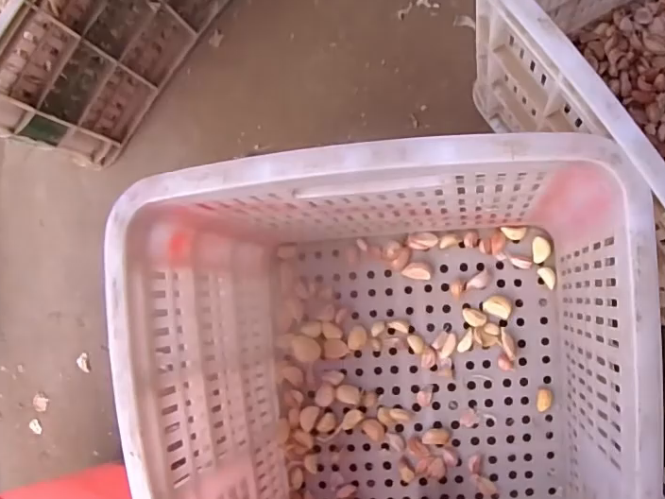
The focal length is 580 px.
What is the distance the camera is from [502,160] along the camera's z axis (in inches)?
13.11

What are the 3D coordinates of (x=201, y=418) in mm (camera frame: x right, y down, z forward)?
(-117, 138, 474)

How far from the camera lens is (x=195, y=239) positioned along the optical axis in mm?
497

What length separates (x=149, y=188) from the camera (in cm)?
38.9

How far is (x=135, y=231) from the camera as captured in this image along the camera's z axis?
1.319ft

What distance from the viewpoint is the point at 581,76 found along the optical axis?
1.062ft

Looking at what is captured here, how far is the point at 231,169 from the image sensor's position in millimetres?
371

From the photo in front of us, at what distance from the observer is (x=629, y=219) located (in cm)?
31.2

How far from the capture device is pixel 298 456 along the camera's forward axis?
2.107 feet

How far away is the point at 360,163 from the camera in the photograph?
0.36m

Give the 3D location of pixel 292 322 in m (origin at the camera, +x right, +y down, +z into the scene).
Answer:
(-0.046, 0.081, 0.654)
